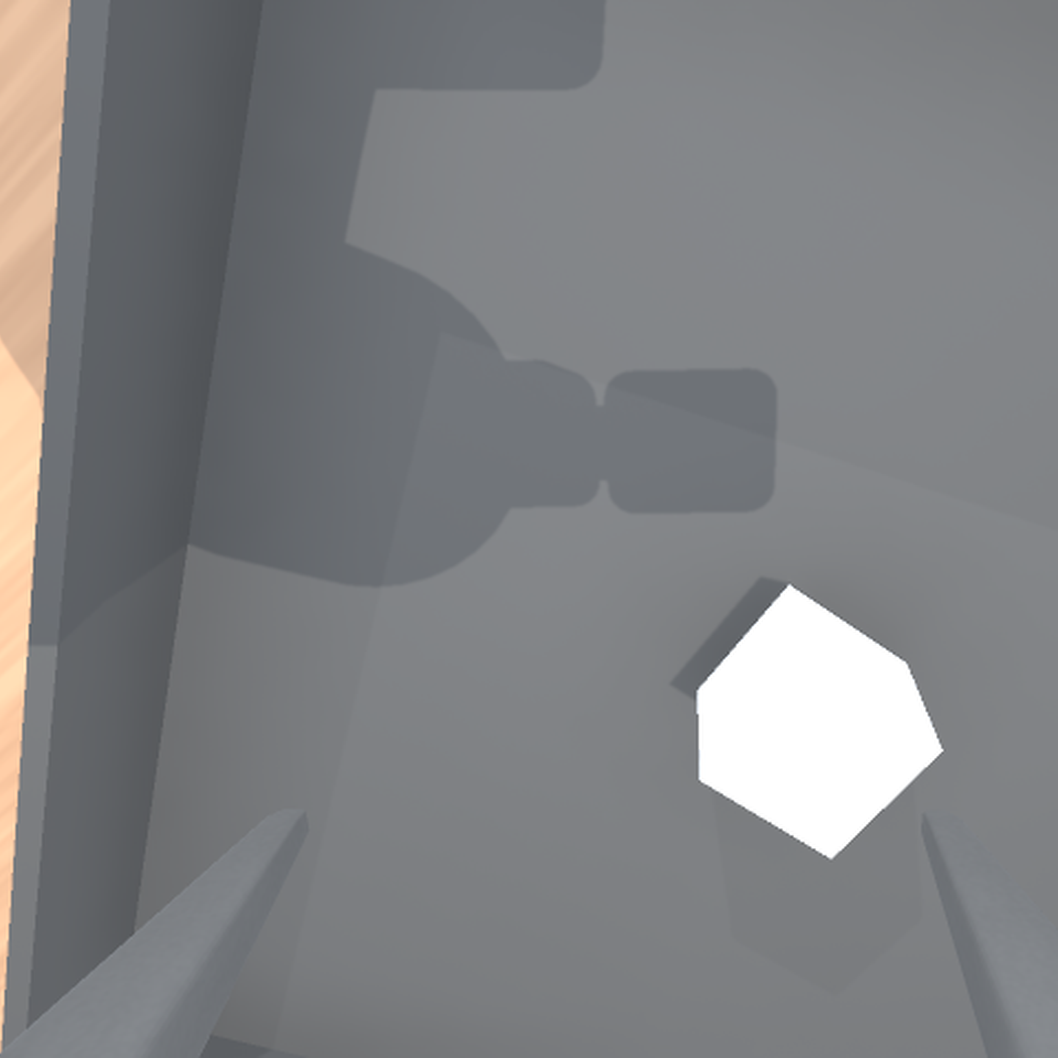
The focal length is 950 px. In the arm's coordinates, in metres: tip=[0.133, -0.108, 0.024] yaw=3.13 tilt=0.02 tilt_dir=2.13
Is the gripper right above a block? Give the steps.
Block: at (812, 724)
Spot straight below the gripper: (640, 515)
Error right in the image ≈ 0.031 m
Error up in the image ≈ -0.029 m
Image right, in the arm's axes = (cos(yaw), sin(yaw)) = (cos(3.13), sin(3.13)) = (-1.000, 0.012)
Image up, in the arm's axes = (-sin(yaw), cos(yaw)) = (-0.012, -1.000)
Move = error right × image right + error up × image up = 0.031 × (-1.000, 0.012) + (-0.029) × (-0.012, -1.000) = (-0.031, 0.029) m
New position = tip + move = (0.133, -0.108) + (-0.031, 0.029) = (0.102, -0.079) m
Length of the move = √((-0.031)² + 0.029²) = 0.042 m
Lined up (within 0.02 m)? 0.042 ≥ 0.02, so no
